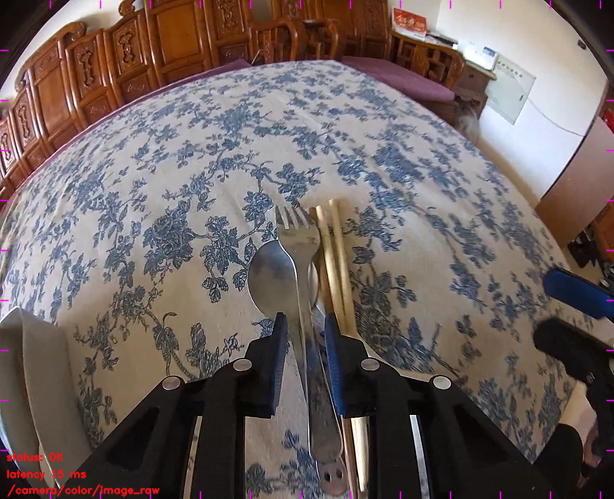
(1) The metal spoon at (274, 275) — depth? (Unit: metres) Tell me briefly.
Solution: Roughly 0.135 m.
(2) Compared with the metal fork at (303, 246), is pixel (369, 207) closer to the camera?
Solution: nope
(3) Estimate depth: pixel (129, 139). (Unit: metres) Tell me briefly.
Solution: Somewhere near 0.254 m.
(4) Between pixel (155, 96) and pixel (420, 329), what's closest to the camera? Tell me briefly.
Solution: Pixel (420, 329), it seems.
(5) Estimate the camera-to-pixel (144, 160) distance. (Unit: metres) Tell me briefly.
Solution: Roughly 0.221 m.
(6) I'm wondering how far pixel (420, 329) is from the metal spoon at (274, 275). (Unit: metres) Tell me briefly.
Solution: I get 0.100 m.
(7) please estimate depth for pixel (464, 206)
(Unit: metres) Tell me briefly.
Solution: The camera is 0.198 m from pixel (464, 206).
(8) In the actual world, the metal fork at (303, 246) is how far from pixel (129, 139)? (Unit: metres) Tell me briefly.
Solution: Just about 0.347 m.
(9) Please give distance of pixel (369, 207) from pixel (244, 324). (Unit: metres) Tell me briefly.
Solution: Somewhere around 0.132 m.
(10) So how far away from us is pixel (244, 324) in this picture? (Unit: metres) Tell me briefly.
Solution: I'd estimate 0.138 m.
